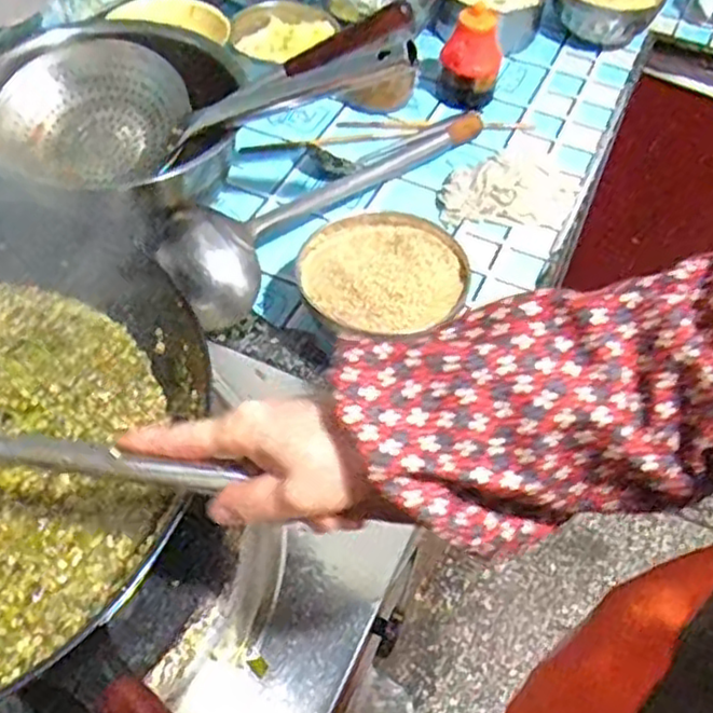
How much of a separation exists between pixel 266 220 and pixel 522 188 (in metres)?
0.288

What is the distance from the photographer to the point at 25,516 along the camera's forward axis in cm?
47.0

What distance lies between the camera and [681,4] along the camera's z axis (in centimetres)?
110.2

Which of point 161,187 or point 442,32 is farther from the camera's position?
point 442,32

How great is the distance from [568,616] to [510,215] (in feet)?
2.877

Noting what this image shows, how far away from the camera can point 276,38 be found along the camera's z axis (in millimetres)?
944

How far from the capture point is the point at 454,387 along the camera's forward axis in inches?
13.25

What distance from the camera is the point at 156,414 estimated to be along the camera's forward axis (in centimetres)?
52.0

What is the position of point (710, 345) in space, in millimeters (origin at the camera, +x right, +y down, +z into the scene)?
(152, -5, 324)

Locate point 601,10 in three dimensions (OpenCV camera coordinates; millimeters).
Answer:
(312, -440, 987)

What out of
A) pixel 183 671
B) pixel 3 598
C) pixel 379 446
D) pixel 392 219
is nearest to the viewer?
pixel 379 446

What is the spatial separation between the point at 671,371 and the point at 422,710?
1.097m

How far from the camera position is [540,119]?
3.099 feet

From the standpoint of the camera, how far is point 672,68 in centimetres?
111.9

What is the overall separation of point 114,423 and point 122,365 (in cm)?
5.0

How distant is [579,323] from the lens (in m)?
0.339

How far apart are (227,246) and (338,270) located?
0.109 m

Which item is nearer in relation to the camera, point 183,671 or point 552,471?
point 552,471

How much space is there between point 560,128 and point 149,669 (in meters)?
0.764

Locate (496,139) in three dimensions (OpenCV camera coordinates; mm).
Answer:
(166, -256, 912)

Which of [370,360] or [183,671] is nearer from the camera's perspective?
[370,360]

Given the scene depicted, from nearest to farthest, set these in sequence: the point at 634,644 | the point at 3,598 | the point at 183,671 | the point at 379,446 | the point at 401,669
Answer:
the point at 634,644 < the point at 379,446 < the point at 3,598 < the point at 183,671 < the point at 401,669

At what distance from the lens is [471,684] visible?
1.286 m
